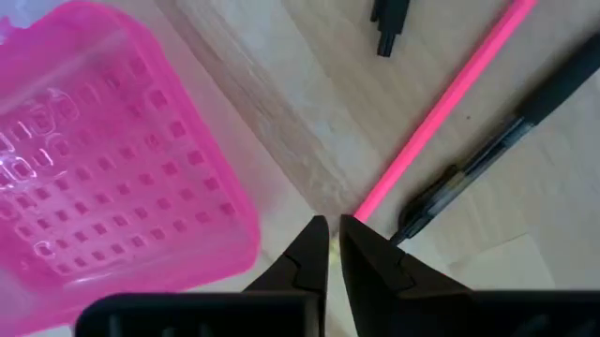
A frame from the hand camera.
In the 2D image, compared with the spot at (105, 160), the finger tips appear lower.
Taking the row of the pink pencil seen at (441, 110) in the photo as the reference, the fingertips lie below it.
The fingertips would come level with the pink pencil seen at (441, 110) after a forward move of 0.041 m.
